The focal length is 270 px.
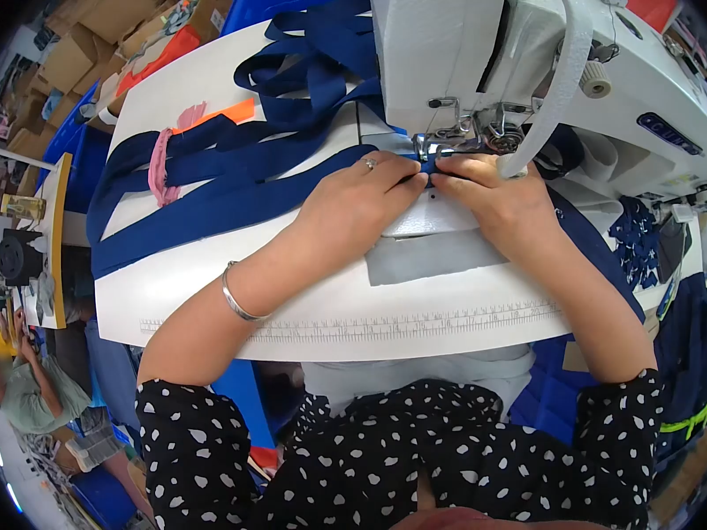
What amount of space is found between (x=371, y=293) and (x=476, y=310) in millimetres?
108

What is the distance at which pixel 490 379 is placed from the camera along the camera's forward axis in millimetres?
362

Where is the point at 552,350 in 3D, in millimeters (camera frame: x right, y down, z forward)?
(545, 235, 569)

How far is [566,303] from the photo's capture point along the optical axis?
20.4cm

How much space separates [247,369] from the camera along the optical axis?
53.7 cm

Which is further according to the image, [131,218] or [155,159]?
[131,218]

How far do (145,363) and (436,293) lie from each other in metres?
0.32

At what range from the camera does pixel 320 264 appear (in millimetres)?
226

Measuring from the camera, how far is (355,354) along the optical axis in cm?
26.5

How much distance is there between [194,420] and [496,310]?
1.022 feet

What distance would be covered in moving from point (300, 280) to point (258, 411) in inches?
18.43

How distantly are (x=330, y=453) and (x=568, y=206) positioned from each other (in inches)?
14.08

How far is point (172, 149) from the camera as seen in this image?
0.26m

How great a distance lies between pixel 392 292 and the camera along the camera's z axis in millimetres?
261

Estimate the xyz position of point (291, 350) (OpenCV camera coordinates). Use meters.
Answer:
(-0.066, 0.091, 0.274)

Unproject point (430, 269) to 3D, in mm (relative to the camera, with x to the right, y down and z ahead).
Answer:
(74, 5, 255)

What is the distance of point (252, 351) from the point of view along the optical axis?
0.28 meters

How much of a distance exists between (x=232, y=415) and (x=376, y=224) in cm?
24.1

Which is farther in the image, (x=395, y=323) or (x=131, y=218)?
(x=131, y=218)

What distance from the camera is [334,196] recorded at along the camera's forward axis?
20.9cm
